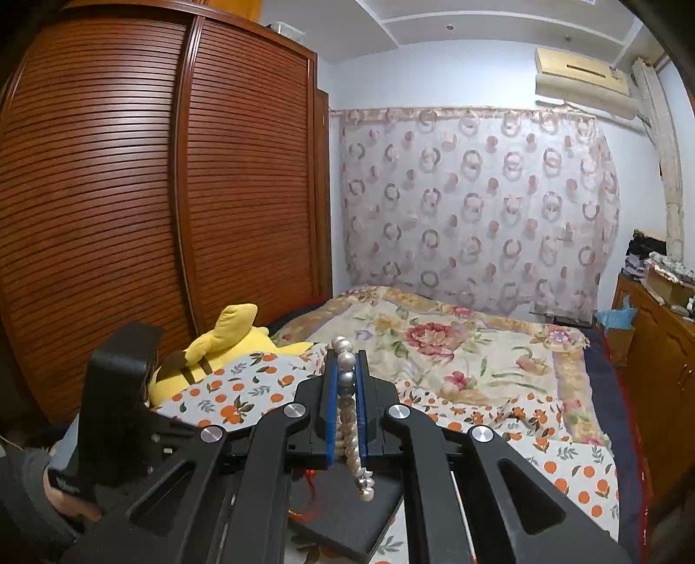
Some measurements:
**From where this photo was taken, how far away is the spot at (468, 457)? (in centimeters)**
6.0 centimeters

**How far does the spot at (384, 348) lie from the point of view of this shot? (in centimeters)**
102.6 centimeters

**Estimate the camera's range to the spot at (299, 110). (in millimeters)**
1065 millimeters

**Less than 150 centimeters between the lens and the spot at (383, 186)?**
No

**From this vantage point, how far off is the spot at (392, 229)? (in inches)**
82.5 inches

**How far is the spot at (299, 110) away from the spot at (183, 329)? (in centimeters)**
110.2 centimeters

